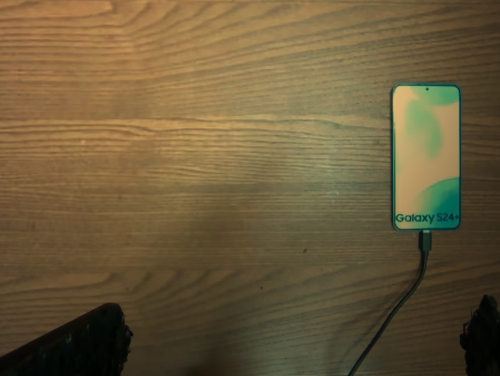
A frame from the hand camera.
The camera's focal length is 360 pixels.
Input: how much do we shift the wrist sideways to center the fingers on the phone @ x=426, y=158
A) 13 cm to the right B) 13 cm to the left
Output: A
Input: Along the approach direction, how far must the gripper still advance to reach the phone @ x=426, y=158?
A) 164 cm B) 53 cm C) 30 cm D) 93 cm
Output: C
